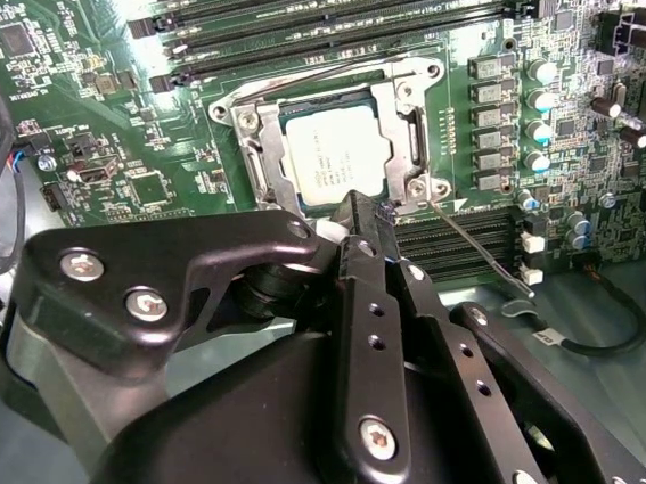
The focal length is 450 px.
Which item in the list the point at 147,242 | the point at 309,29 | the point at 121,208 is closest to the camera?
the point at 147,242

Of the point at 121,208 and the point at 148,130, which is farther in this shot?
the point at 121,208

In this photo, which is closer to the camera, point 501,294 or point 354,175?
point 354,175

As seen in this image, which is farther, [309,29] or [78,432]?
[309,29]

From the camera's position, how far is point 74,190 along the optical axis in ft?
0.725

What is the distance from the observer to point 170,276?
0.079 meters

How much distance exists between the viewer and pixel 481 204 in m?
0.223

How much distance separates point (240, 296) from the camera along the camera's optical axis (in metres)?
0.109

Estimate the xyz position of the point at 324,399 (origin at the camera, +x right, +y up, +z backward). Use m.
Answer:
(0.000, -0.025, -0.072)

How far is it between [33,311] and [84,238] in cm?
1.5

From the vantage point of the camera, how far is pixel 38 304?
0.219ft

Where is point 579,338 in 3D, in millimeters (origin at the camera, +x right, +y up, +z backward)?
(120, -45, -208)

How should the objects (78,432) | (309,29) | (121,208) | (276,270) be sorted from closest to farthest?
(78,432), (276,270), (309,29), (121,208)

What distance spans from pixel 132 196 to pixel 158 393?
0.174 metres

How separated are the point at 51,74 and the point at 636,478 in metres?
0.236

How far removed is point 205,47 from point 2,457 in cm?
21.2

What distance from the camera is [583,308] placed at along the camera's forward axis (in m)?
0.222

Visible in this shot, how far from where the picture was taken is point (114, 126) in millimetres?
205

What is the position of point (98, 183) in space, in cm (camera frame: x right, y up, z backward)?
(-10.9, 2.8, -21.9)

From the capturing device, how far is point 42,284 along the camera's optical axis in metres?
0.066

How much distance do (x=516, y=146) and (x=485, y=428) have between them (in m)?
0.166

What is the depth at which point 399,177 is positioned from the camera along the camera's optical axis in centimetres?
20.8

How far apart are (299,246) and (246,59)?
11.4 centimetres
